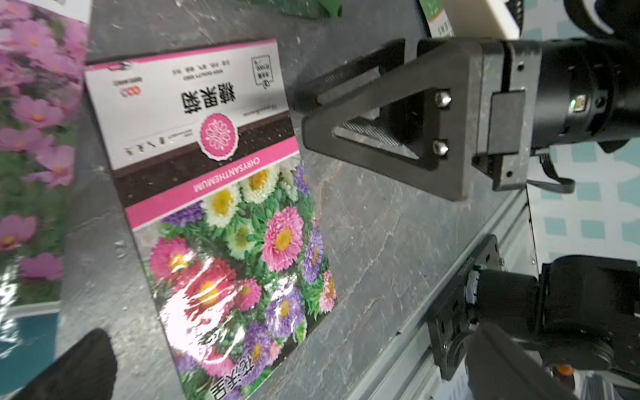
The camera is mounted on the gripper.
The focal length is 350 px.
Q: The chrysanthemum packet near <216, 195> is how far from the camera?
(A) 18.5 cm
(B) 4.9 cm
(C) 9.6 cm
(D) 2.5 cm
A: (A)
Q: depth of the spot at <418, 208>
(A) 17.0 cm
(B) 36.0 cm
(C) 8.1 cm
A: (B)
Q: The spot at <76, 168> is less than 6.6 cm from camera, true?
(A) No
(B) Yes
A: (A)
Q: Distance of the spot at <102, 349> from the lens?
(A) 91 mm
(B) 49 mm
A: (A)
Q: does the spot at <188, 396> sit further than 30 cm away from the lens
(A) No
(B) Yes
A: (A)
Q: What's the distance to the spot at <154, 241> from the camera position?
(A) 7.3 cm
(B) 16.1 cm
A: (B)
